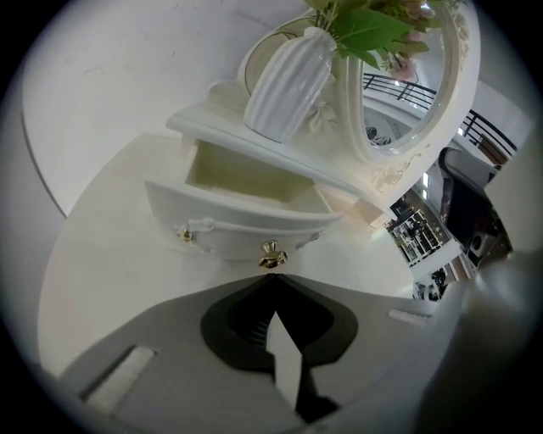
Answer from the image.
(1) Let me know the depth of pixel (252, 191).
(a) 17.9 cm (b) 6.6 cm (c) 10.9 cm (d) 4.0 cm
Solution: a
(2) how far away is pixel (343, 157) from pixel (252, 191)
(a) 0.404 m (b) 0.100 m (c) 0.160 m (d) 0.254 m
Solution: d
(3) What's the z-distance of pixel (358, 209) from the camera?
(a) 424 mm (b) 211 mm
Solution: a
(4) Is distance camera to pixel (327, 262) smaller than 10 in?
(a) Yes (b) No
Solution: a
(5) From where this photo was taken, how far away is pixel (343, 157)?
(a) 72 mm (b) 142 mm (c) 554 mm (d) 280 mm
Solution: d
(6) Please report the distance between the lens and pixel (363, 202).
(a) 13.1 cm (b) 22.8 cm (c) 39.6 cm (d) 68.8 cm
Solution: c
